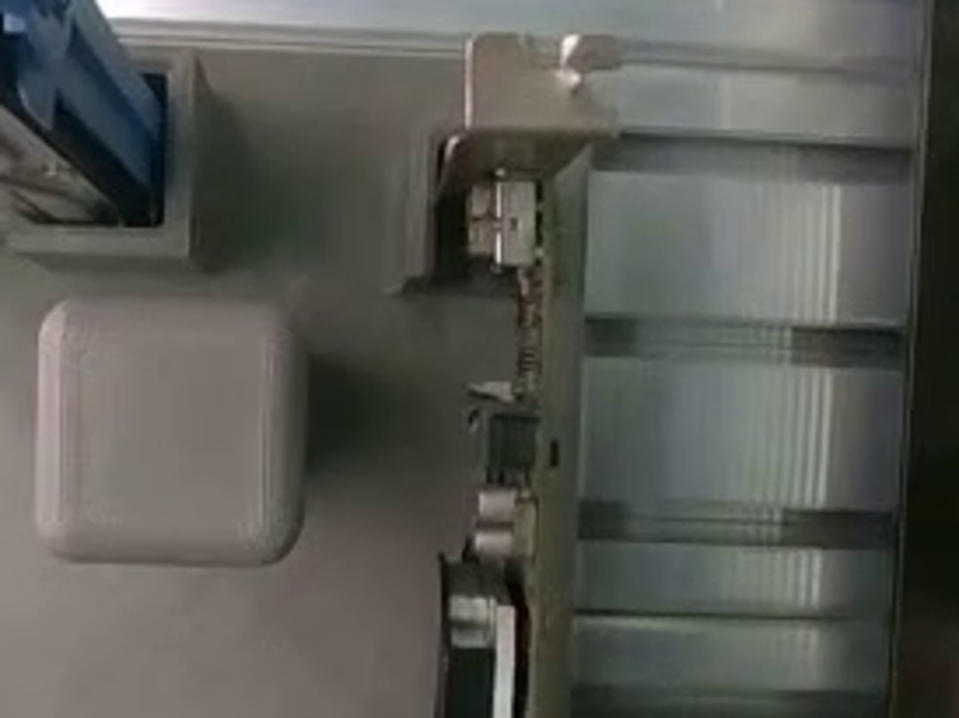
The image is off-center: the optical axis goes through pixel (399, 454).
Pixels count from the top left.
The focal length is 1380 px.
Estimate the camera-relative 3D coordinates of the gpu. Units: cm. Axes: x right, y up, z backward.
[1.5, -3.0, -21.7]

